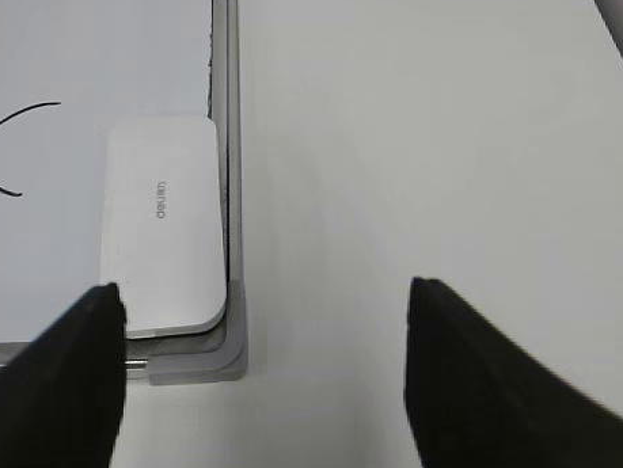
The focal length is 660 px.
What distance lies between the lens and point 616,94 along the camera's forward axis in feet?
1.487

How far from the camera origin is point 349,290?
0.364 meters

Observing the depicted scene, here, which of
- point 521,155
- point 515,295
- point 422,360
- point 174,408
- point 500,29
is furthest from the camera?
point 500,29

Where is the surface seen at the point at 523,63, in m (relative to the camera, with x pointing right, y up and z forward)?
(0.146, 0.118, 0.464)

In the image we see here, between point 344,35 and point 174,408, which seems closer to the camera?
point 174,408

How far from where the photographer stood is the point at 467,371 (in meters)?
0.092

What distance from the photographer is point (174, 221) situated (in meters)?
0.347

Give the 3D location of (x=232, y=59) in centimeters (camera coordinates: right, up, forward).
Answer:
(-5.4, 12.0, 44.5)

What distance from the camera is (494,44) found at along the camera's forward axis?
47.4cm

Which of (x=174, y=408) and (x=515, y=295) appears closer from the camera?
(x=174, y=408)

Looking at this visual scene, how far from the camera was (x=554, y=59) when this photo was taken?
469 millimetres

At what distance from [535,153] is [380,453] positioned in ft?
0.692

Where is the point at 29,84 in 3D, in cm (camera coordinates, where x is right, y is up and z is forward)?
(-18.5, 9.8, 42.2)

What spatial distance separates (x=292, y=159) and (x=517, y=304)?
0.500 ft

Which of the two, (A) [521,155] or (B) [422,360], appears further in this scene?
(A) [521,155]

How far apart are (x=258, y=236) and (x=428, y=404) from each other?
0.274 m

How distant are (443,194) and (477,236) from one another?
0.033 metres

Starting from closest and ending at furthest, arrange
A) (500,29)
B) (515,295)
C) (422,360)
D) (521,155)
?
(422,360) → (515,295) → (521,155) → (500,29)

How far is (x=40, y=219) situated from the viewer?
36.9 cm

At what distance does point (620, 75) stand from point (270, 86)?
0.238 meters

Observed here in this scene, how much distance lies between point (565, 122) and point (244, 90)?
0.683ft

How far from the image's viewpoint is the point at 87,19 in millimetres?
458

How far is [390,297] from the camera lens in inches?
14.33
